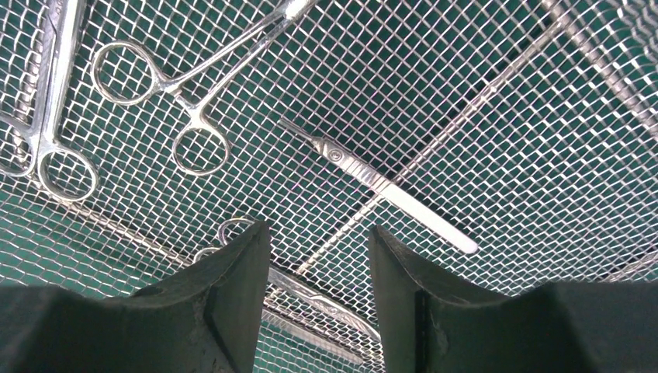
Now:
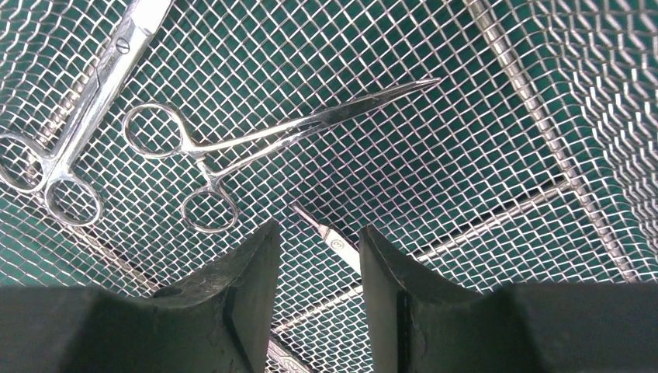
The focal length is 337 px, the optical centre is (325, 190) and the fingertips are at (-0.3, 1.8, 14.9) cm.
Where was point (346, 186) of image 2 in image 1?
[330, 87]
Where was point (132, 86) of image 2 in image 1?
[90, 31]
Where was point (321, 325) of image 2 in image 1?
[342, 254]
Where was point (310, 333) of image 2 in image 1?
[333, 265]
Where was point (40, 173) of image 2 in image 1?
[29, 154]
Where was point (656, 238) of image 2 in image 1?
out of view
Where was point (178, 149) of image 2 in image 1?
[153, 89]
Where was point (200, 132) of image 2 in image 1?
[170, 64]
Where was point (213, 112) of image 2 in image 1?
[177, 37]
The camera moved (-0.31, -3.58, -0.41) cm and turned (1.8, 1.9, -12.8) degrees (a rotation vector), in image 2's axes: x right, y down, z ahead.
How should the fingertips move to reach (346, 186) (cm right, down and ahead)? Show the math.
In image 1: (330, 87)
Lens distortion: small
With the camera's turn undone = (330, 87) rotated by (-1.8, -1.9, 12.8) degrees = (340, 101)
Shift in y = 101 - 186 = -85 px
Pixels from centre = 101 - 190 = -89 px
Depth = (focal length · move down - pixels from centre · move ahead) / shift = (337 · (-3.58) - (-89) · (-0.41)) / (-85) = (-1206.46 - 36.49) / (-85) = -1242.95 / (-85) = 14.6 cm
Right of the camera = (x - centre x) · depth / focal length = (346 - 325) · 14.6 / 337 = 0.9 cm
Down from the camera = (y - centre y) · depth / focal length = (186 - 190) · 14.6 / 337 = -0.2 cm
Offset = (right, down, depth) - fingertips = (0.9, -0.2, 14.6) - (-0.3, 1.8, 14.9) = (1.2, -2.0, -0.3) cm
Between the fingers? maybe
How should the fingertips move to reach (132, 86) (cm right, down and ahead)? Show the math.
In image 1: (90, 31)
Lens distortion: small
With the camera's turn undone = (90, 31) rotated by (-1.8, -1.9, 12.8) degrees = (118, -9)
Shift in y = -9 - 86 = -95 px
Pixels from centre = -9 - 190 = -199 px
Depth = (focal length · move down - pixels from centre · move ahead) / shift = (337 · (-3.58) - (-199) · (-0.41)) / (-95) = (-1206.46 - 81.59) / (-95) = -1288.05 / (-95) = 13.6 cm
Right of the camera = (x - centre x) · depth / focal length = (132 - 325) · 13.6 / 337 = -7.8 cm
Down from the camera = (y - centre y) · depth / focal length = (86 - 190) · 13.6 / 337 = -4.2 cm
Offset = (right, down, depth) - fingertips = (-7.8, -4.2, 13.6) - (-0.3, 1.8, 14.9) = (-7.5, -6.0, -1.3) cm
Between the fingers? no
